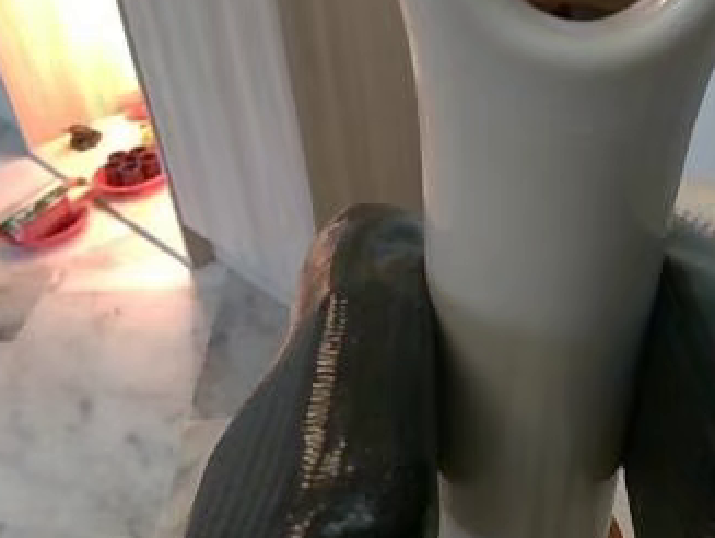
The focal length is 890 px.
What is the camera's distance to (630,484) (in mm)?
84

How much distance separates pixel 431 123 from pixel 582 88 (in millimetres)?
17

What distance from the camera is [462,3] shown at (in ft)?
0.197

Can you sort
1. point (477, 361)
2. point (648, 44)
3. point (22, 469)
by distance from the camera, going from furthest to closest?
1. point (22, 469)
2. point (477, 361)
3. point (648, 44)

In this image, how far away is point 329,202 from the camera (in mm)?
1092

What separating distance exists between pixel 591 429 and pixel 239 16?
0.973 meters

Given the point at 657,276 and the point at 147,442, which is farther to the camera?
the point at 147,442

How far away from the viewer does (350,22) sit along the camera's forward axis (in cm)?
99.9

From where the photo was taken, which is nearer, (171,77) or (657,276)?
(657,276)

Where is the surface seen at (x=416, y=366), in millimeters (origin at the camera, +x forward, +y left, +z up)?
(71, -5, -8)

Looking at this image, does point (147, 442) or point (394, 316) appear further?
point (147, 442)

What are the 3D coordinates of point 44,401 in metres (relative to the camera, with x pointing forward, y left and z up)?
(1.275, 0.415, -0.175)

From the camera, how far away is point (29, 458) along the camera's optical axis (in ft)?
3.923

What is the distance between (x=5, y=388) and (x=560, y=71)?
1353mm

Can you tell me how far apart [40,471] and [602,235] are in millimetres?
1205

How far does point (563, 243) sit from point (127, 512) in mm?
1104

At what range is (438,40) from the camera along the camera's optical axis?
2.49 inches

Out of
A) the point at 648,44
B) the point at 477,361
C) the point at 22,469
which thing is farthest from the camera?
the point at 22,469

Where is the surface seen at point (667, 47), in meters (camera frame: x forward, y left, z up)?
(0.059, -0.022, 0.015)

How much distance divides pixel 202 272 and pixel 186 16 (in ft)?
1.601

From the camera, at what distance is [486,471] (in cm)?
8.8

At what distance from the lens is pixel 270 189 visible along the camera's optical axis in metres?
1.148

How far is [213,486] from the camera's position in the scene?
0.224ft
